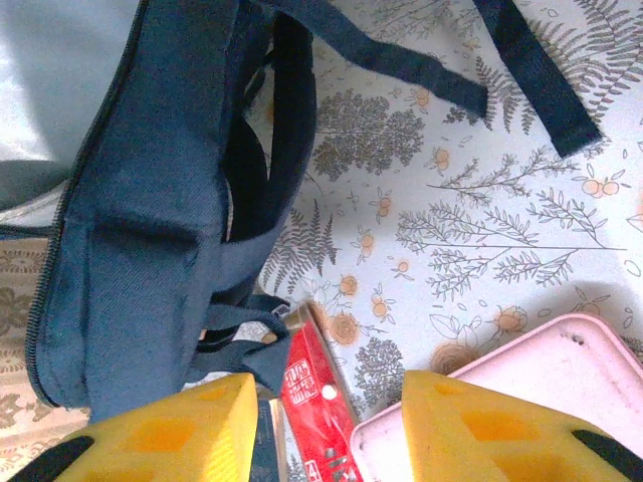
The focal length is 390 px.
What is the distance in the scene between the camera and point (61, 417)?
60.3 centimetres

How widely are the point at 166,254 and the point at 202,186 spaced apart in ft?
0.102

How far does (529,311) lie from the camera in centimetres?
26.1

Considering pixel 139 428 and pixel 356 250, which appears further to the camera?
pixel 356 250

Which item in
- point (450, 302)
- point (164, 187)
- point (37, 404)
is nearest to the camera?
point (164, 187)

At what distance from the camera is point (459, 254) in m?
0.296

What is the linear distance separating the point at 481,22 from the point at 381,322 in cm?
25.3

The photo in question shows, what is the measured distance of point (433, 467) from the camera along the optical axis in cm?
7.1

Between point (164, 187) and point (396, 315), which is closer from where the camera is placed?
point (164, 187)

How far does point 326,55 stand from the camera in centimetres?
40.5

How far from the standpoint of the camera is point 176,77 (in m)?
0.161

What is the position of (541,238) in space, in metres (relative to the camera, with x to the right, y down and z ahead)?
(0.145, -0.001, 0.261)

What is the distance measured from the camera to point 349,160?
373 millimetres

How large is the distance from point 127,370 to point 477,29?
1.081 feet

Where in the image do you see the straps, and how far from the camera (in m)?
[532, 70], 0.274 m

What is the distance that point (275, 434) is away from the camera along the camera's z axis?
386mm

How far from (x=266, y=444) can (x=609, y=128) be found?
39.0 centimetres

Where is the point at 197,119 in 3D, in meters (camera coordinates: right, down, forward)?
(-0.053, -0.050, 0.162)
